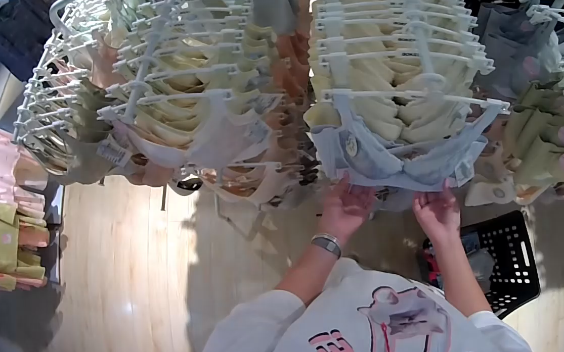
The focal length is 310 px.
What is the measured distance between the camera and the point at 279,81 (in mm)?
919

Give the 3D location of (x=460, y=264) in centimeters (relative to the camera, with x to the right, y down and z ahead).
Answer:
(31.0, 16.3, 47.2)

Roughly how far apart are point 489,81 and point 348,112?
16.25 inches

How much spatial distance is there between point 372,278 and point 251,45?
0.491m

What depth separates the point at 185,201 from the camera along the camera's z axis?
1.714 metres

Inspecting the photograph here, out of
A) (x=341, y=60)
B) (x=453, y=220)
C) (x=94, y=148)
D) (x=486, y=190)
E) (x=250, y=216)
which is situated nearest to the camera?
(x=341, y=60)

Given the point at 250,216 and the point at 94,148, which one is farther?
the point at 250,216

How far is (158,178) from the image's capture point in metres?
1.021

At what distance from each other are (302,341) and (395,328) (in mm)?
114

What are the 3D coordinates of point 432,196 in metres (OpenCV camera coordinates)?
(0.305, 0.045, 0.583)

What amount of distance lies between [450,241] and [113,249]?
191.4cm

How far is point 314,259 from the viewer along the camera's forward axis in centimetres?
53.5

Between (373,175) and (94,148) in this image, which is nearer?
(373,175)

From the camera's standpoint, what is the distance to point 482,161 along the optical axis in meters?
0.748

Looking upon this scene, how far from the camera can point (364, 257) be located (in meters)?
1.452

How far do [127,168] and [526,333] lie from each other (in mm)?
1868

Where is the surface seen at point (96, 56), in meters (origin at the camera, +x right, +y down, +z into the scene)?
(-0.461, -0.276, 0.617)

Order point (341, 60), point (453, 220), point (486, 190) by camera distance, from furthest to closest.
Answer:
point (486, 190) > point (453, 220) > point (341, 60)

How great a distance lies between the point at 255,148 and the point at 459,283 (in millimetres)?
466

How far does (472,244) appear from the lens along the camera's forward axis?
1.216m

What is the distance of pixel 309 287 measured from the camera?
51.1cm

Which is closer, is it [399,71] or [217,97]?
[217,97]

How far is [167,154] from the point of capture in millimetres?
540
